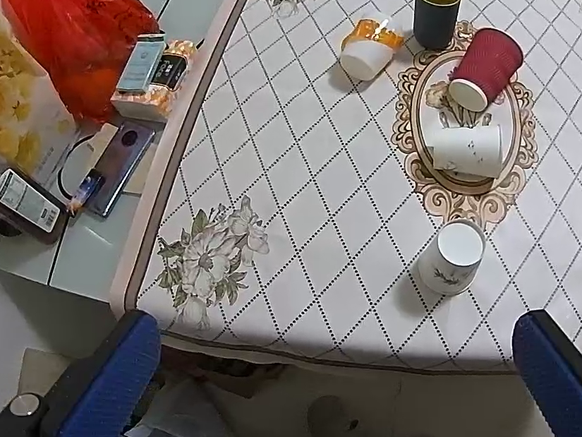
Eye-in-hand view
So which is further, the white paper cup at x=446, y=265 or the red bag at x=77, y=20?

The red bag.

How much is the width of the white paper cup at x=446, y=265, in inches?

2.3 in.

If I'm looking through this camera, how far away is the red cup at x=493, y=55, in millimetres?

575 mm.

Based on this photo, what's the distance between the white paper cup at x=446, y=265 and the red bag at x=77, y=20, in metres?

0.648 m.

